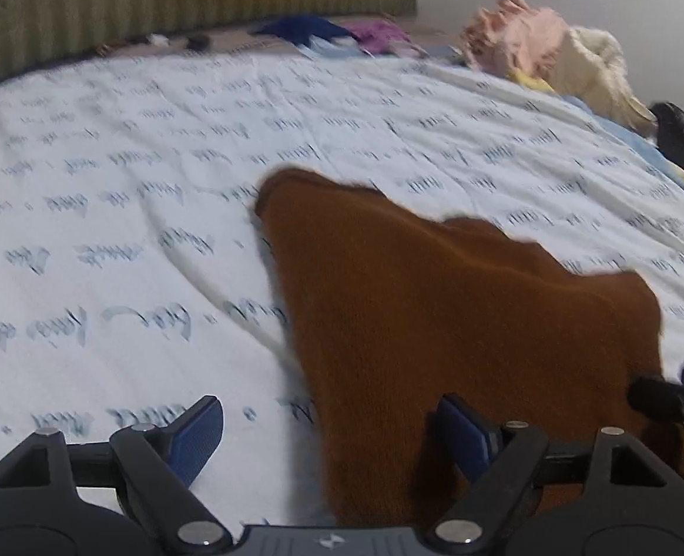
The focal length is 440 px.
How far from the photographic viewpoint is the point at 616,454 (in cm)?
8.1

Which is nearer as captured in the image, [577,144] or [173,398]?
[173,398]

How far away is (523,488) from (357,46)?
1.21m

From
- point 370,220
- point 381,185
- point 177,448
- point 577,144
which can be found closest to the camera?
point 177,448

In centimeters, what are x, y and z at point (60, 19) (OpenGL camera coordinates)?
(-71.1, 67.5, -80.7)

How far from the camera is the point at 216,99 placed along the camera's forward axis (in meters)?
0.49

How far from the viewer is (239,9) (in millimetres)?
1256

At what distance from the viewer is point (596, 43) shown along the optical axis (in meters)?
0.81

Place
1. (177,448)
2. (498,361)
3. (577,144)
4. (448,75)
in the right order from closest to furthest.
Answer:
(177,448)
(498,361)
(577,144)
(448,75)

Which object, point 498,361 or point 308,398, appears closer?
point 498,361

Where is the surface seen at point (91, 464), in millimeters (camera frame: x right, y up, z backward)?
(-56, -41, -81)

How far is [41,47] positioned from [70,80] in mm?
563

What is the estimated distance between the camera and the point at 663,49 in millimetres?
1432

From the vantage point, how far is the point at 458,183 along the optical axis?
402 mm

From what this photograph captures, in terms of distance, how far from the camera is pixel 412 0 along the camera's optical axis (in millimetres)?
2011

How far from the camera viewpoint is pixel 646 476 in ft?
0.23

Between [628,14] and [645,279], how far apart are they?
2.01 metres

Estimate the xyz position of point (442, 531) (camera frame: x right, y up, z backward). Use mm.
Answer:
(16, -39, -59)

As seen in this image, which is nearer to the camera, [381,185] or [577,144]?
[381,185]

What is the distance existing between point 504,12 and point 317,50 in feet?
1.96

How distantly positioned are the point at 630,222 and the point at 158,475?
0.48 m

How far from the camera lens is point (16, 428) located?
160 millimetres

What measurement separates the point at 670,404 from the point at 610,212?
30.5 cm
